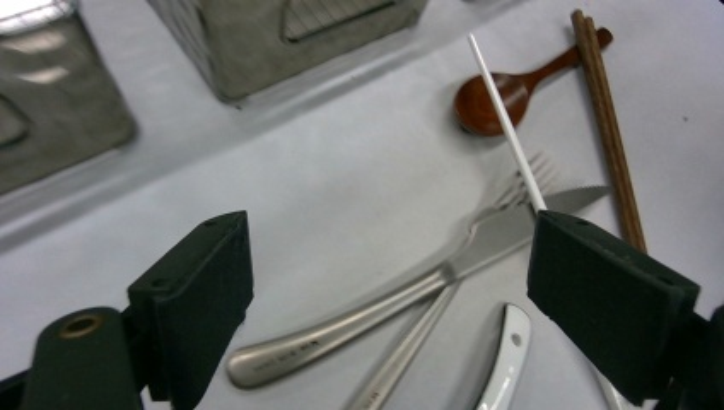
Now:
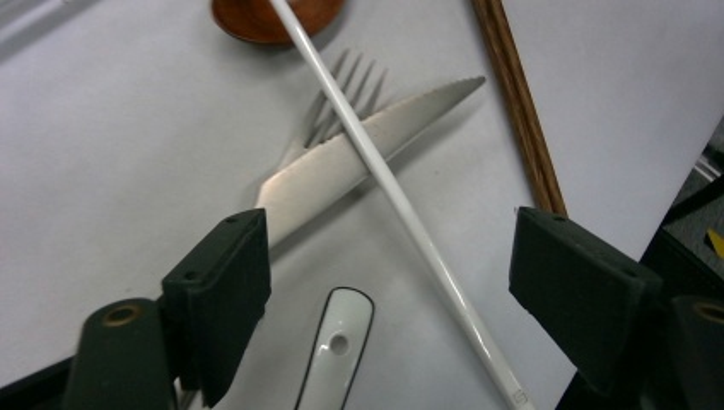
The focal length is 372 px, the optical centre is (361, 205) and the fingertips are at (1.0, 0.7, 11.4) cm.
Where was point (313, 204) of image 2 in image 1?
[503, 245]
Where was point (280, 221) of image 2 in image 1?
[478, 253]
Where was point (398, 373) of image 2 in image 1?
[541, 371]
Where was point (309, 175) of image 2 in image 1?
[503, 225]
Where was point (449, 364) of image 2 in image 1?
[573, 373]
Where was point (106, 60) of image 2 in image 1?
[374, 120]
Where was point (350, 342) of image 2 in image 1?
[523, 340]
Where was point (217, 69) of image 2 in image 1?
[439, 140]
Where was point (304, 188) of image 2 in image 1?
[497, 234]
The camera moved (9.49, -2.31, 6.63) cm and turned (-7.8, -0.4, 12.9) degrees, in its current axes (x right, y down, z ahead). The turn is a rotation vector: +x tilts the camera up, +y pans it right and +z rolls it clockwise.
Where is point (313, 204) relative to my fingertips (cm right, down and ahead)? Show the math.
Match in image 1: (503, 245)
Lens distortion: small
With the camera's turn undone = (503, 245) rotated by (7.8, 0.4, -12.9) degrees = (506, 162)
Parallax in x = 506 - 313 = 193 px
Pixels from centre = 506 - 361 = 145 px
Depth = (focal length * move right - pixels from centre * move ahead) / parallax = (372 * 9.49 - 145 * 6.63) / 193 = (3530.28 - 961.35) / 193 = 2568.93 / 193 = 13.3 cm
Right of the camera = (x - centre x) * depth / focal length = (313 - 361) * 13.3 / 372 = -1.7 cm
Down from the camera = (y - centre y) * depth / focal length = (204 - 205) * 13.3 / 372 = 0.0 cm
From the fingertips = (right, down, depth) - fingertips = (-1.7, 0.0, 13.3) - (1.0, 0.7, 11.4) = (-2.7, -0.7, 1.9) cm
Between the fingers? no
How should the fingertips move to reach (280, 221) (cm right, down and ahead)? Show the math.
Match in image 1: (478, 253)
Lens distortion: small
With the camera's turn undone = (478, 253) rotated by (7.8, 0.4, -12.9) degrees = (483, 175)
Parallax in x = 483 - 280 = 203 px
Pixels from centre = 483 - 361 = 122 px
Depth = (focal length * move right - pixels from centre * move ahead) / parallax = (372 * 9.49 - 122 * 6.63) / 203 = (3530.28 - 808.86) / 203 = 2721.42 / 203 = 13.4 cm
Right of the camera = (x - centre x) * depth / focal length = (280 - 361) * 13.4 / 372 = -2.9 cm
Down from the camera = (y - centre y) * depth / focal length = (221 - 205) * 13.4 / 372 = 0.6 cm
From the fingertips = (right, down, depth) - fingertips = (-2.9, 0.6, 13.4) - (1.0, 0.7, 11.4) = (-3.9, -0.1, 2.0) cm
Between the fingers? no
